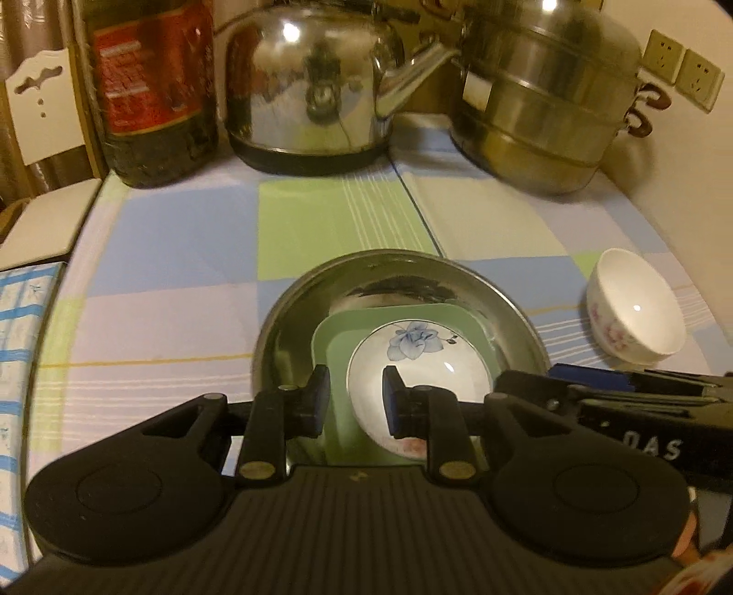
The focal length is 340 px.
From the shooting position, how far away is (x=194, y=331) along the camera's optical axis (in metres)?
0.247

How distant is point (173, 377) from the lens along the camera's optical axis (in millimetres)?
221

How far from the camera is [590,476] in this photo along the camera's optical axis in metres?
0.049

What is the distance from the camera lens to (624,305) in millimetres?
274

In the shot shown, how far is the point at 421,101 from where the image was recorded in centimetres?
53.2

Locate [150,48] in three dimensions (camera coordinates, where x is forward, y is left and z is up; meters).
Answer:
(0.225, 0.204, 0.238)

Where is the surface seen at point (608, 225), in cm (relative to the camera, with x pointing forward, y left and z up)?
(40.7, -37.8, 9.7)

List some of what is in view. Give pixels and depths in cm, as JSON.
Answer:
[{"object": "bottle", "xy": [151, 92], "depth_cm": 26.3}, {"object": "table", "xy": [183, 229], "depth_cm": 31.6}, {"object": "steel basin", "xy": [284, 330], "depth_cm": 22.7}, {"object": "green square plate", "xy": [339, 330], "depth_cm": 25.8}]

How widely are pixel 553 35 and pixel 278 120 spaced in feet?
1.092

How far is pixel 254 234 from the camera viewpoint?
1.059 feet

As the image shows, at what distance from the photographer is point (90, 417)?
18.5cm

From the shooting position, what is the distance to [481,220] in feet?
1.214

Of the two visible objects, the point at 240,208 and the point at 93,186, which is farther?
the point at 93,186

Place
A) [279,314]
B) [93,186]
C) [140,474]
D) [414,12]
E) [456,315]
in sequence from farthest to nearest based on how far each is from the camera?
[93,186]
[414,12]
[456,315]
[279,314]
[140,474]

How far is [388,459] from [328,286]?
13.2 centimetres

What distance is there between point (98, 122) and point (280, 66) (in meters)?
1.093

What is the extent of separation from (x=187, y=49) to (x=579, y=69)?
1.425 ft

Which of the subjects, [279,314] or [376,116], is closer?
[279,314]
